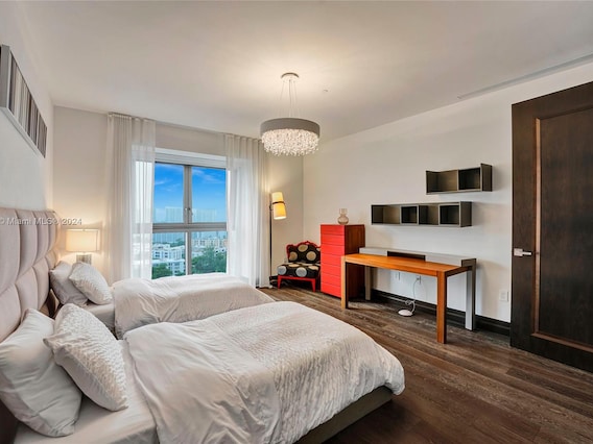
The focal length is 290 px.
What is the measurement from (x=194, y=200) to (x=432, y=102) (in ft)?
12.6

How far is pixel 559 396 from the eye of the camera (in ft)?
6.99

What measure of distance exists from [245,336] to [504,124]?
337cm

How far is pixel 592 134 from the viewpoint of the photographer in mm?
2440

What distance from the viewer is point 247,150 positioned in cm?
488

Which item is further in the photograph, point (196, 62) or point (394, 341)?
point (394, 341)

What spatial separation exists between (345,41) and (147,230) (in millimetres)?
3366

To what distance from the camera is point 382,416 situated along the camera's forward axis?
1883 mm

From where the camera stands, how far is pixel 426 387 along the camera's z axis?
2.21 metres

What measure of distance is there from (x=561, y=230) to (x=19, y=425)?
3723mm

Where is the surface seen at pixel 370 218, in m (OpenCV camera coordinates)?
(1.13, -0.06, 4.56)

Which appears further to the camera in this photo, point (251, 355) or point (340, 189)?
point (340, 189)

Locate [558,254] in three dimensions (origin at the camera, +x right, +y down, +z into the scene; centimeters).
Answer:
(224, 28, 261)

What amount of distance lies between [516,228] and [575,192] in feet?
1.69

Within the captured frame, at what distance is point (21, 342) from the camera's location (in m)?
1.05

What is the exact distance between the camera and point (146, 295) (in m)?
2.51

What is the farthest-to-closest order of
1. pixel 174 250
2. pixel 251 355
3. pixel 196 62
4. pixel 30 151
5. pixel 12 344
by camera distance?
pixel 174 250 → pixel 196 62 → pixel 30 151 → pixel 251 355 → pixel 12 344

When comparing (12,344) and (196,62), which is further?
(196,62)

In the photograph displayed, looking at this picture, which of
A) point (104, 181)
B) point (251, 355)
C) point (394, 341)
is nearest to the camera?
point (251, 355)

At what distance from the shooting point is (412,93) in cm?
324

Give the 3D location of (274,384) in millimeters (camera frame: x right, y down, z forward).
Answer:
(-113, 787, 1393)

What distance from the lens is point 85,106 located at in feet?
11.3

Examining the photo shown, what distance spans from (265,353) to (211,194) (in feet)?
13.1
